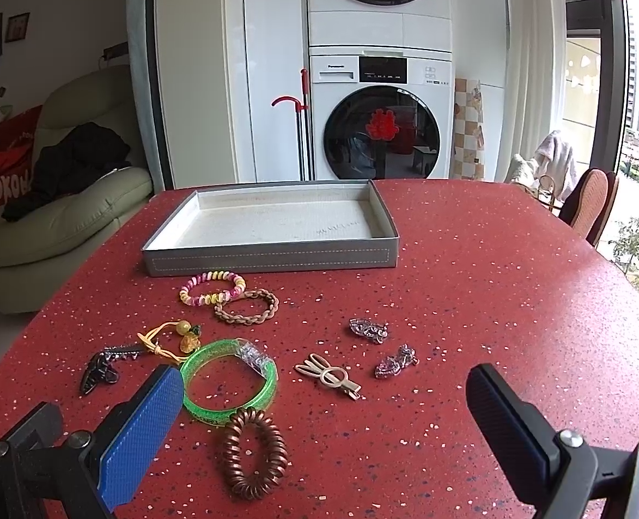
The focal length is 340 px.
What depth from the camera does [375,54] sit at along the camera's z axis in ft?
3.750

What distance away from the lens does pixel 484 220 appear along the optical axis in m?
0.463

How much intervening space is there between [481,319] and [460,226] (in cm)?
20.5

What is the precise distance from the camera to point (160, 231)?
39.8 centimetres

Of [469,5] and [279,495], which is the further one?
[469,5]

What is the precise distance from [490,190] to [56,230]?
122.8cm

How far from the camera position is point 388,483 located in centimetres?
16.0

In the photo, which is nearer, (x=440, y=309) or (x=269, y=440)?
(x=269, y=440)

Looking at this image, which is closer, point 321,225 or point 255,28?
point 321,225

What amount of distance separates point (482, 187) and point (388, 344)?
0.479m

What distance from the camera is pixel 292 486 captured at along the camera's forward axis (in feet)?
0.530

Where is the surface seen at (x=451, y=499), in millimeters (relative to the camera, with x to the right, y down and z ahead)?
(76, 137, 145)

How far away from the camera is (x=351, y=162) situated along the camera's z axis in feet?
4.550

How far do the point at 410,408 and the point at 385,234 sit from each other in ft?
0.800

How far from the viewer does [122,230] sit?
19.79 inches

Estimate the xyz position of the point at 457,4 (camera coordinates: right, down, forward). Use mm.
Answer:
(623, -1180, 1109)

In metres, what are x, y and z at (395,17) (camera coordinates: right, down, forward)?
(0.297, -0.965, 1.050)

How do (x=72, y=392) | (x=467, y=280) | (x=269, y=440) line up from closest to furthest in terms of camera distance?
(x=269, y=440) → (x=72, y=392) → (x=467, y=280)

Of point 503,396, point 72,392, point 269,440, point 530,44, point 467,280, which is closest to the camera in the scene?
point 503,396

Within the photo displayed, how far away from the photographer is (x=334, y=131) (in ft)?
4.332

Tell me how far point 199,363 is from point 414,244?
28.4cm

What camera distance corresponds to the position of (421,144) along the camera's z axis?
4.360 ft

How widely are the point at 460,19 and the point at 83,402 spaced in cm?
176.2
